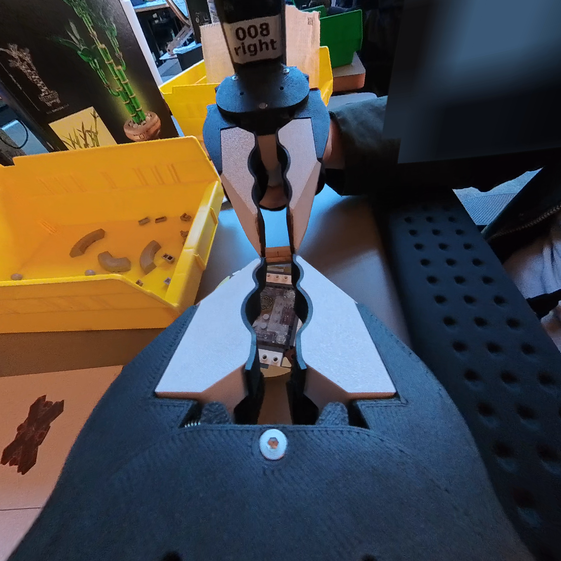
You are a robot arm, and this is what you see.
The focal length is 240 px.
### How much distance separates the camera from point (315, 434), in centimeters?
about 5.2 cm

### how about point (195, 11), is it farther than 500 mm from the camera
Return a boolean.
true

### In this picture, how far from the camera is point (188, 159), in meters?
about 0.296 m

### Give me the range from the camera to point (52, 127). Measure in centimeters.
about 31.9 cm

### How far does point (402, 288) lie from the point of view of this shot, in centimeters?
about 22.7 cm

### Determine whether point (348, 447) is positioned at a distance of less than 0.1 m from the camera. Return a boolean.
true

